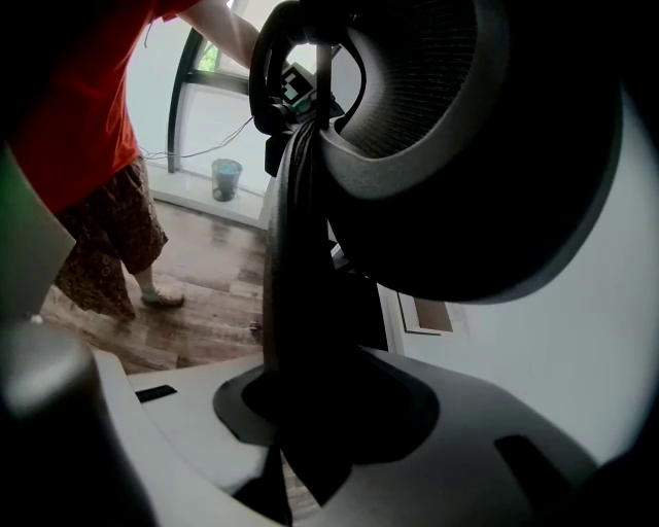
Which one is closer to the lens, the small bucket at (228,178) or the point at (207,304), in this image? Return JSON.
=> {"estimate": "point at (207,304)"}
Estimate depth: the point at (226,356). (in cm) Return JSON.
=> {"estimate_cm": 67.2}
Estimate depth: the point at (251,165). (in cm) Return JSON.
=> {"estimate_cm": 101.0}
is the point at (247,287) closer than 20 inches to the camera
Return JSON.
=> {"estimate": false}
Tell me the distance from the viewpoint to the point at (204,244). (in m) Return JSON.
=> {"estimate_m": 0.921}
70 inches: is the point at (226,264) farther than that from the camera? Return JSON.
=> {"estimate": false}
